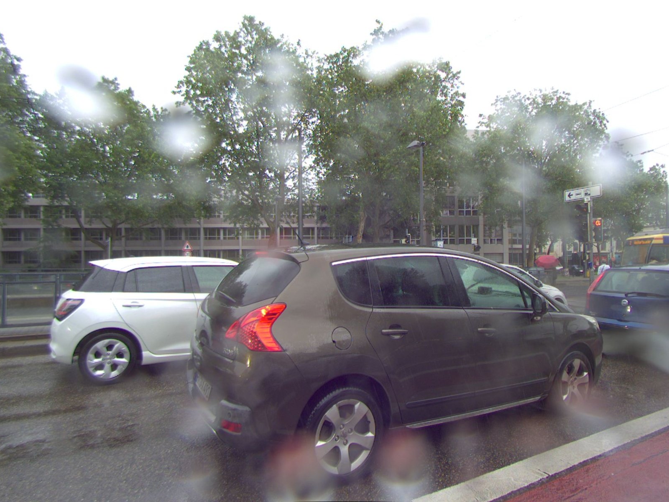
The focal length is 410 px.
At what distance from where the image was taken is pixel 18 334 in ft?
22.6

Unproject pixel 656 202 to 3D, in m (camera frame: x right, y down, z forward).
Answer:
(52.17, -7.58, 65.03)

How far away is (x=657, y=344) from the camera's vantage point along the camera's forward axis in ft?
18.5

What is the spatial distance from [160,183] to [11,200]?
2096 centimetres

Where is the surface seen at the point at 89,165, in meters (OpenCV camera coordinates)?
(-25.14, -8.44, 43.20)

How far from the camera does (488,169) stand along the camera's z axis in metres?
48.6

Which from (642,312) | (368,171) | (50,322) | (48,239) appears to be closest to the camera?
(50,322)

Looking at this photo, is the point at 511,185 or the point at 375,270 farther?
the point at 511,185

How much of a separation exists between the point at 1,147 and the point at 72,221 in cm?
3843

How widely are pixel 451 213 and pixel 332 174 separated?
21302mm

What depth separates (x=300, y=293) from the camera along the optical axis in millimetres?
2736

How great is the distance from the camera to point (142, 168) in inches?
1798

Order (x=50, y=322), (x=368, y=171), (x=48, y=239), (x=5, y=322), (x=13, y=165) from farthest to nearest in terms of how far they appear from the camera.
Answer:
(x=48, y=239), (x=368, y=171), (x=13, y=165), (x=5, y=322), (x=50, y=322)

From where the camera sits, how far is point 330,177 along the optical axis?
45756mm

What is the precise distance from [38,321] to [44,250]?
57419 millimetres

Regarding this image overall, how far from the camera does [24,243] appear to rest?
194 ft

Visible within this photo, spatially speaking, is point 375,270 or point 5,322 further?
point 5,322

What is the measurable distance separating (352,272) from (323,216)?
52056mm

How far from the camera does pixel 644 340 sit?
5.82m

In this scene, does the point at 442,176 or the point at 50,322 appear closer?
the point at 50,322

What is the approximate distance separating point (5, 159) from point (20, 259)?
136 ft

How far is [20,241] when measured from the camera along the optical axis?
59264mm

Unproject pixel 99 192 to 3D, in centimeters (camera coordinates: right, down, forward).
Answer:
(-2436, -581, 4359)
